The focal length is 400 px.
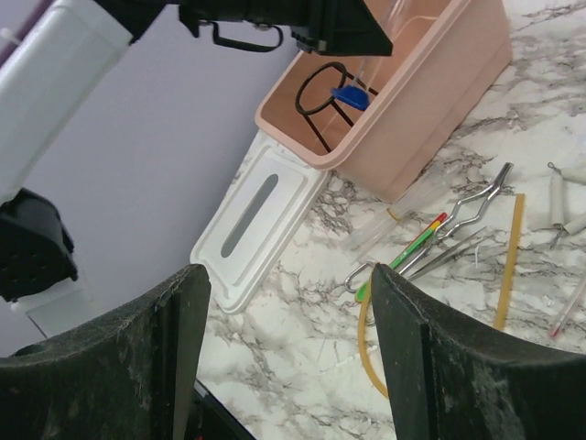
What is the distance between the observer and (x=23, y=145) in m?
0.312

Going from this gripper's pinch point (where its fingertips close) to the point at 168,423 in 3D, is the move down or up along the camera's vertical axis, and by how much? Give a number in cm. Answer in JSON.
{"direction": "down", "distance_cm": 3.3}

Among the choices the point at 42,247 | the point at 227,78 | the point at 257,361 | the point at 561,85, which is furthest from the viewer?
the point at 227,78

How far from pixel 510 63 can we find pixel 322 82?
24.5 centimetres

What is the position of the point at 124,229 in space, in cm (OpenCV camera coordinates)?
(-31.9, 1.8, 75.8)

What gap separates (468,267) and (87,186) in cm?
63.1

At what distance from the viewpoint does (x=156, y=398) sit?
0.315 feet

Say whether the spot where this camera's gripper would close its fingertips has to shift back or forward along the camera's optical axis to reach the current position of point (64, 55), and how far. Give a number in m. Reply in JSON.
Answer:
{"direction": "forward", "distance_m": 0.153}

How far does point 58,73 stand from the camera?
30.4 cm

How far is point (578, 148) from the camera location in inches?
15.21

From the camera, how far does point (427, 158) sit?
1.599 feet

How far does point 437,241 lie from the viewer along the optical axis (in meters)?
0.445

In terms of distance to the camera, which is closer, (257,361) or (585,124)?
(585,124)

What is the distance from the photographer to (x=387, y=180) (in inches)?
18.29

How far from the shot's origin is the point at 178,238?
82.5cm

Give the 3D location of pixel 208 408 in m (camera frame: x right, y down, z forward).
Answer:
(-0.122, 0.273, 0.574)

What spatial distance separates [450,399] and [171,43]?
823mm

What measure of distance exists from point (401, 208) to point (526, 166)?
0.140 metres

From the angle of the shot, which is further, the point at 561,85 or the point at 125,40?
the point at 561,85

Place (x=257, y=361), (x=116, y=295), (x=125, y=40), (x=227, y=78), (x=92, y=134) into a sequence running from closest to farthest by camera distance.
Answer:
1. (x=125, y=40)
2. (x=257, y=361)
3. (x=92, y=134)
4. (x=116, y=295)
5. (x=227, y=78)

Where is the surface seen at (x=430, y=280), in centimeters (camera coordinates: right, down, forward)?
(15.2, 6.7, 43.3)

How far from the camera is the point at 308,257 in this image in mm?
578

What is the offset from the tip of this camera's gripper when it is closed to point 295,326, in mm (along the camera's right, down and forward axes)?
(5, 125, 388)

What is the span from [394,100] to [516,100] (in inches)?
6.68

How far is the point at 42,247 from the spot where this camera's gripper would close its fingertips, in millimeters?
286

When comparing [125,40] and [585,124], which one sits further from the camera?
[585,124]

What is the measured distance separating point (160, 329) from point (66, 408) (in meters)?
0.039
